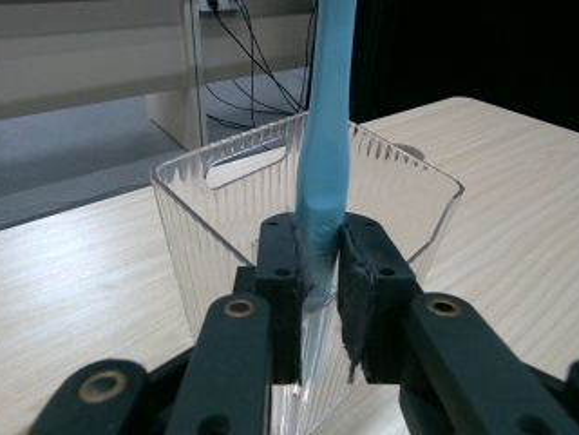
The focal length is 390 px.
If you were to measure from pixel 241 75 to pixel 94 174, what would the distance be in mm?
705

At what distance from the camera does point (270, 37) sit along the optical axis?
1486mm

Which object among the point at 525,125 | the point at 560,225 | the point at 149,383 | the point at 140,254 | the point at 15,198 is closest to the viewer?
the point at 149,383

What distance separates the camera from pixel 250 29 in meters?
1.41

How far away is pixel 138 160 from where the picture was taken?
1.66 meters

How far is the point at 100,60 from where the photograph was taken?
48.52 inches

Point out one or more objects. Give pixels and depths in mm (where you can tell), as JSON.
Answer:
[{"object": "clear ribbed plastic bin", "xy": [409, 194]}, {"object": "slim light-blue plastic toothbrush", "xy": [324, 136], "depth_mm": 87}]

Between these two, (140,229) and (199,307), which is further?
(140,229)

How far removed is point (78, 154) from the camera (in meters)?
1.68

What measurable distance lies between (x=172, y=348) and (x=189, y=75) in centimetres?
135.9

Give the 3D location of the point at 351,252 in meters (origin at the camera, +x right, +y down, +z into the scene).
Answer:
(0.014, 0.008, 0.089)

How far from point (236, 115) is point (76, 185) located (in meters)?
0.78

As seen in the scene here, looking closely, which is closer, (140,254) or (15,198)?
(140,254)

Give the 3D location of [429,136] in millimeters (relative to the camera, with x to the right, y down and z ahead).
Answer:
(166, -96, 467)

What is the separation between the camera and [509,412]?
4.9 cm

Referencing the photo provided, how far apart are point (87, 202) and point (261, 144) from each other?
141.0 centimetres

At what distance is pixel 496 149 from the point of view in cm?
44.6

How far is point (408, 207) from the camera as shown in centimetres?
19.8
